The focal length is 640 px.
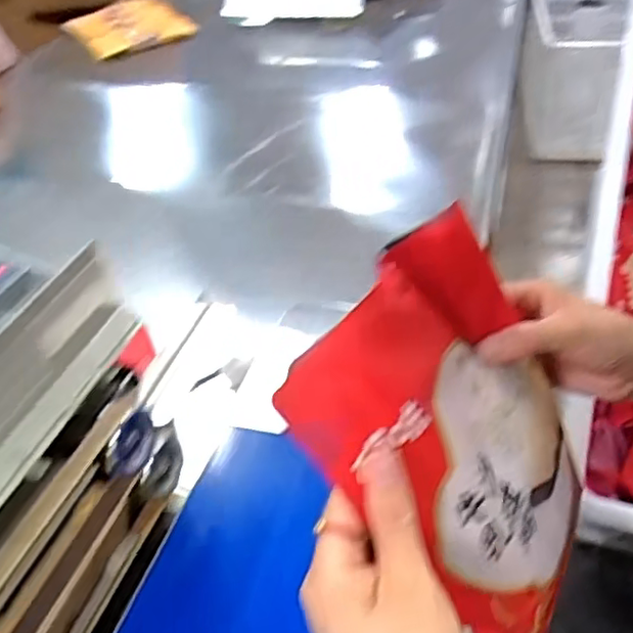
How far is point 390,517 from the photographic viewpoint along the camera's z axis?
287 millimetres

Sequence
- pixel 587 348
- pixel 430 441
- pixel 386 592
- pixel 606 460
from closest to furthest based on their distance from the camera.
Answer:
pixel 386 592 < pixel 430 441 < pixel 587 348 < pixel 606 460

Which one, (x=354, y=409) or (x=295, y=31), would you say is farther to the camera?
(x=295, y=31)

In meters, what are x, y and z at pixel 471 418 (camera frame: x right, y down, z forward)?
(0.087, 0.057, 0.351)

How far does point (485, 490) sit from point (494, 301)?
0.12 meters

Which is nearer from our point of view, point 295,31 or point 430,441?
point 430,441

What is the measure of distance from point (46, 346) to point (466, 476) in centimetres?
25.3

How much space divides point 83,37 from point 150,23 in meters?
0.18

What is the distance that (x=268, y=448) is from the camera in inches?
19.27

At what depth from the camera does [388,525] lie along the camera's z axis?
0.29 meters

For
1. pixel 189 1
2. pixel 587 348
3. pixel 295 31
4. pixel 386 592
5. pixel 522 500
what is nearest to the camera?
pixel 386 592

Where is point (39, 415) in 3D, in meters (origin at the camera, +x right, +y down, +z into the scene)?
(-0.153, 0.055, 0.367)

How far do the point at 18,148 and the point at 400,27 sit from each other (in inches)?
43.67

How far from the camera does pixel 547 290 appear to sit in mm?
411

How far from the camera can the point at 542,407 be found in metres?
0.39

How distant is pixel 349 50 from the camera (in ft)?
5.99

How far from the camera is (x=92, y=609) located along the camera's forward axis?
0.42 meters

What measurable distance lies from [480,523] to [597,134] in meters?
2.15

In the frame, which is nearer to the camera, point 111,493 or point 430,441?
point 430,441

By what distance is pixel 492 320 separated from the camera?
0.39 meters

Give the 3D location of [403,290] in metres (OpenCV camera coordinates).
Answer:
(0.045, -0.013, 0.327)

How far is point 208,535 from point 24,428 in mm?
152

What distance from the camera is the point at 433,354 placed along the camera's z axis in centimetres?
34.0
